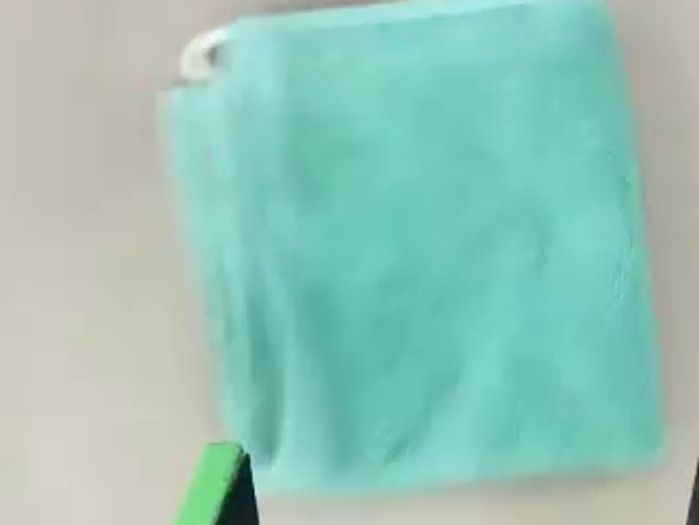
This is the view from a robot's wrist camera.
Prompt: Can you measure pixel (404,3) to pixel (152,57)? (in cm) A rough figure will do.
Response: approx. 11 cm

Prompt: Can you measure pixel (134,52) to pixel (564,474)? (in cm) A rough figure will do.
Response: approx. 25 cm

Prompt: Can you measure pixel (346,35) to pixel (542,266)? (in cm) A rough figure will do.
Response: approx. 11 cm

